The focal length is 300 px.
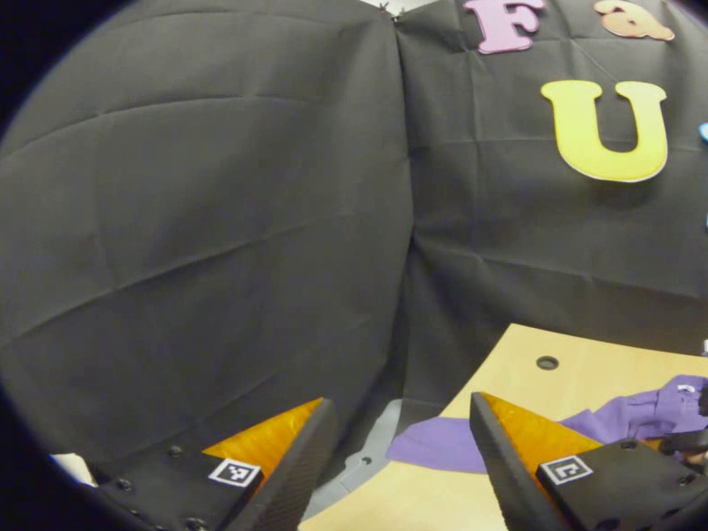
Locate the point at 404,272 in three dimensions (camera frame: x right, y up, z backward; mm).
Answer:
(203, -31, -1152)

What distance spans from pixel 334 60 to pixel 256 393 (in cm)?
126.5

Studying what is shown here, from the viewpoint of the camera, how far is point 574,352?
55.3 centimetres

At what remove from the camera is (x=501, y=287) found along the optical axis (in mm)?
845

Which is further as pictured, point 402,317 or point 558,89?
point 402,317

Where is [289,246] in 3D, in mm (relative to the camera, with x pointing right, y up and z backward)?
(-184, 59, -808)

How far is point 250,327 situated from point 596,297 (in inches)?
37.89

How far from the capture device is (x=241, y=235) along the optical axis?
2.345 ft

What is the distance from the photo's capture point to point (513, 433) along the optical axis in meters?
0.088

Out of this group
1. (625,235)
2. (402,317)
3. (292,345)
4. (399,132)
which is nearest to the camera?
(625,235)

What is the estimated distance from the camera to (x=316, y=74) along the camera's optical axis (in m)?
0.764

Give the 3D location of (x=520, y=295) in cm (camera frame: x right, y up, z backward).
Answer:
(51.5, -10.9, -79.0)

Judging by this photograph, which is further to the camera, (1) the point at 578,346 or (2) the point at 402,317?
(2) the point at 402,317

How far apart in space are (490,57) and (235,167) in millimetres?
967

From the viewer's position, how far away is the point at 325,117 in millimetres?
820

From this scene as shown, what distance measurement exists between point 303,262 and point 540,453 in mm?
807

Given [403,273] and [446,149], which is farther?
[403,273]

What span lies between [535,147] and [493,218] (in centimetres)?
30.3

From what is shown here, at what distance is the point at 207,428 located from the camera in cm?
64.0

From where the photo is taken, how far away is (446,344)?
109.6 centimetres

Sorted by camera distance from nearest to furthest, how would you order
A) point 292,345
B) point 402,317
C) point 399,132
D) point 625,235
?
point 625,235
point 292,345
point 399,132
point 402,317

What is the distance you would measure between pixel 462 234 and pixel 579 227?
0.410m

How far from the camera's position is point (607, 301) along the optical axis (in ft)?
1.824
